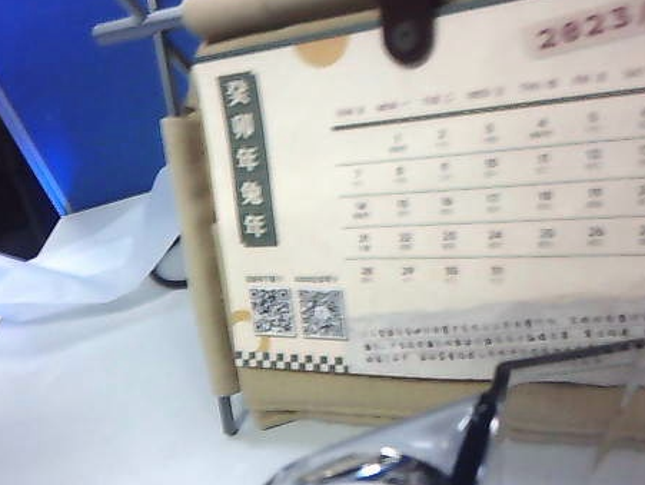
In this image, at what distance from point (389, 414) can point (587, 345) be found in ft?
0.247

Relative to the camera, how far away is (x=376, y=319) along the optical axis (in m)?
0.219

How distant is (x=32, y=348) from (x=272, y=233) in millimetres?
199

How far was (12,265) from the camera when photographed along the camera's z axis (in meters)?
0.373

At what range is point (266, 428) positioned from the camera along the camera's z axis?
0.850 ft

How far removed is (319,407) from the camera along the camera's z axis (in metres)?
0.243

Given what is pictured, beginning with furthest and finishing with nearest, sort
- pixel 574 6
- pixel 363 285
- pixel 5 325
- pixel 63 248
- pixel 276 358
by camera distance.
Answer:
1. pixel 63 248
2. pixel 5 325
3. pixel 276 358
4. pixel 363 285
5. pixel 574 6

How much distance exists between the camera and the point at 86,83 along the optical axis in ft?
1.441

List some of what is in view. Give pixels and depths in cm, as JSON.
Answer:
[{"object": "beige desk calendar", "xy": [484, 201], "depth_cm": 19.4}]

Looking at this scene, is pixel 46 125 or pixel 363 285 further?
pixel 46 125

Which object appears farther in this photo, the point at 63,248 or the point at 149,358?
the point at 63,248

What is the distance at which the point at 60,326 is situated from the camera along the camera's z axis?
366 millimetres

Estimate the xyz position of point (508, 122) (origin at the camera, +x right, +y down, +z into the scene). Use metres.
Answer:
(0.053, -0.034, 0.186)

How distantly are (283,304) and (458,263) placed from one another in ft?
0.220

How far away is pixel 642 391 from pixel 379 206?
94 mm

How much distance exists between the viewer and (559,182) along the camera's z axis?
184 mm

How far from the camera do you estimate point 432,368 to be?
214mm

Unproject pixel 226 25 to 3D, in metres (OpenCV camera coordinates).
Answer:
(-0.032, -0.073, 0.219)
